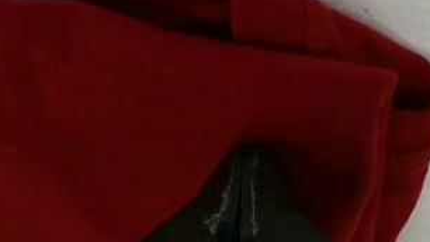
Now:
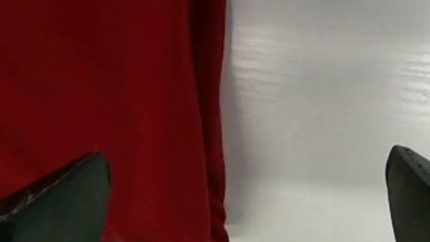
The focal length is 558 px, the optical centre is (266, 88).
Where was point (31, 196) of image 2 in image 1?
on the gripper
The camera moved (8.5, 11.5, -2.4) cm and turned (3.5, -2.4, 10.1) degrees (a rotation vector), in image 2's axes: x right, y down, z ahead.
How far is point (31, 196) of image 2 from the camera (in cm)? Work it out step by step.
In image 1: it moves with the camera, so can't triangulate
Estimated depth ≈ 10.6 cm
